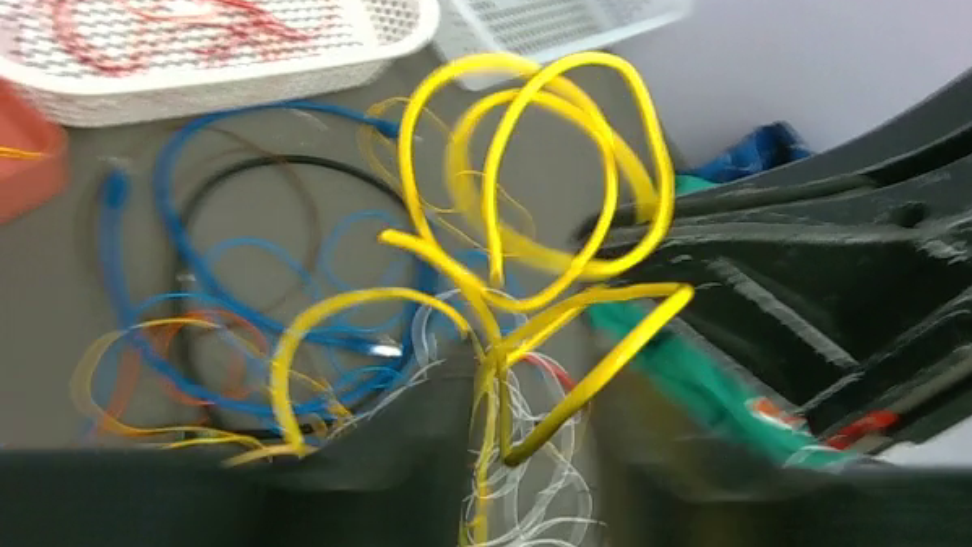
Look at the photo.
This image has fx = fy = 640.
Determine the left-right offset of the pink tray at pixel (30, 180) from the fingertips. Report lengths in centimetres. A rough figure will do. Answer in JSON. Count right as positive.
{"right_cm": -32}

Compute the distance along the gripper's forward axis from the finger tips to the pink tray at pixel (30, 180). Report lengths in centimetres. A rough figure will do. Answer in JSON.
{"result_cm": 21}

